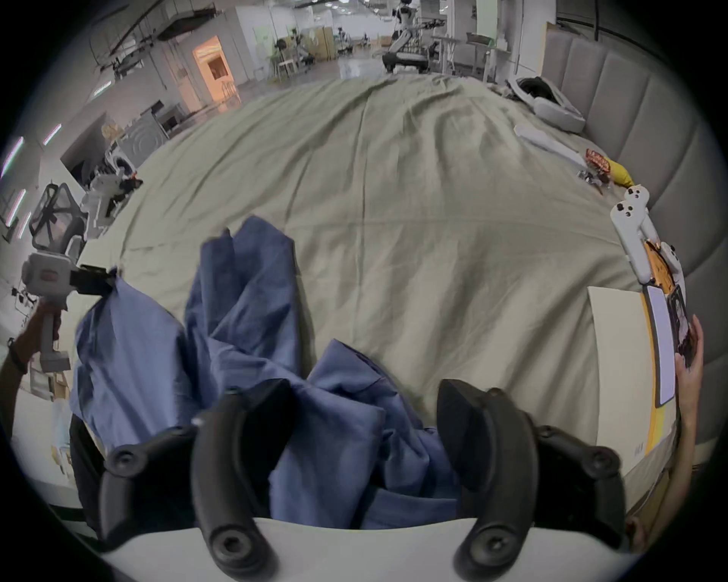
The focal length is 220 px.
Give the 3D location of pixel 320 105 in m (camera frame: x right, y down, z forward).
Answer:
(-0.090, -0.386, 0.332)

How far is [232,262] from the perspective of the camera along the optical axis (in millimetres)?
163

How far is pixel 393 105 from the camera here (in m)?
0.29

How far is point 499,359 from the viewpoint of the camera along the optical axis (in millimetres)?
116

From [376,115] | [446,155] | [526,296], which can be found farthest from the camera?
[376,115]

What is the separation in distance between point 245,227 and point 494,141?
1.114 feet

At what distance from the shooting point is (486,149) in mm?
212

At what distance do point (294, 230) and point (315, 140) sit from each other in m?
0.18

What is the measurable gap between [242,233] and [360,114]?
279 millimetres

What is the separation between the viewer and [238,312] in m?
0.14

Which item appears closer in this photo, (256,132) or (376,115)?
(376,115)

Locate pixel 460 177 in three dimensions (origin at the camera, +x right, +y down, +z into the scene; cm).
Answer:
(9.9, -11.8, 18.8)

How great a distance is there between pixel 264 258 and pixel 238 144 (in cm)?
31.8

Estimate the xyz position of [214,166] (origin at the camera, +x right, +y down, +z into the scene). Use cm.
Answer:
(-25.7, -21.6, 27.3)

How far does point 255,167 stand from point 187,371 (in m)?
0.26

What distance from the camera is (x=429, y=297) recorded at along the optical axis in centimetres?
13.9

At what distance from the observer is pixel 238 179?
0.23 metres

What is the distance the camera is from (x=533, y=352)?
0.11m

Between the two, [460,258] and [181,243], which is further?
[181,243]

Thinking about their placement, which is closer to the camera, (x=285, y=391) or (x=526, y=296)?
(x=285, y=391)

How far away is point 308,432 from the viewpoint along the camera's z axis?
91 mm

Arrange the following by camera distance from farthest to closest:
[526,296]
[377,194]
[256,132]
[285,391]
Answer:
1. [256,132]
2. [377,194]
3. [526,296]
4. [285,391]

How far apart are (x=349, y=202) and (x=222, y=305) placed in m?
0.14
